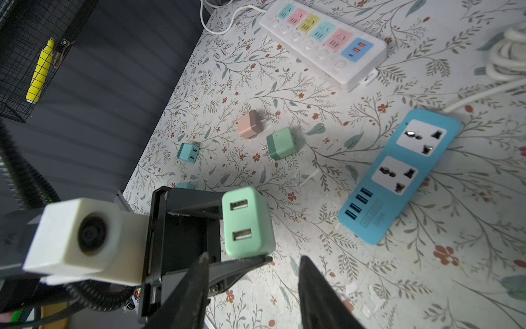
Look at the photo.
1. If the blue power strip at (398, 176) and the mint plug at (246, 222) were both pushed leftward across the camera's view, which of the mint plug at (246, 222) or the blue power strip at (398, 176) would be in the lead?
The mint plug.
2. If sunlight bounced off a mirror at the blue power strip at (398, 176) and landed on the mint plug at (246, 222), which way in the frame would the reflected light travel, right or left?
Left.
3. Suppose we store range-from-camera for the mint plug at (246, 222) and the blue power strip at (398, 176). Which gets the minimum of the two ranges, the mint plug at (246, 222) or the blue power strip at (398, 176)?
The mint plug.
